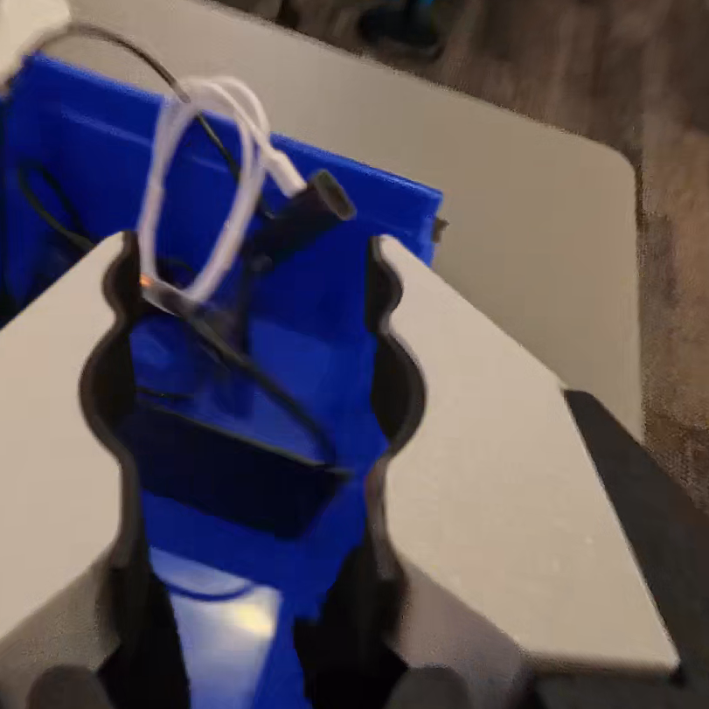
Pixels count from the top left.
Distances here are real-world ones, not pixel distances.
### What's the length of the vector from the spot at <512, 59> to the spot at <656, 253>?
Straight line: 72.3 centimetres.

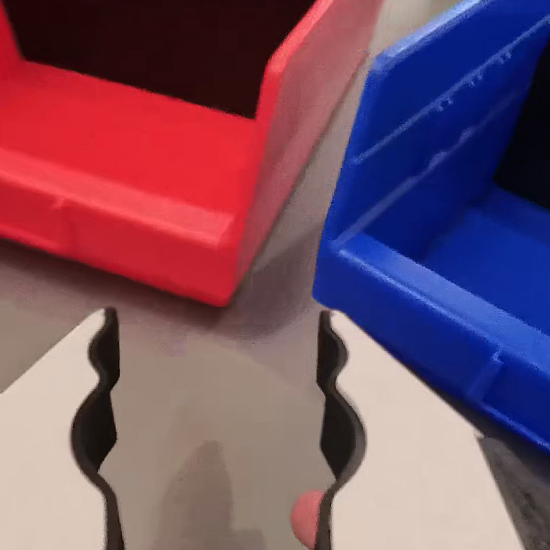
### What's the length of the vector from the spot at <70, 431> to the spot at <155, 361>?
Straight line: 12.4 centimetres.

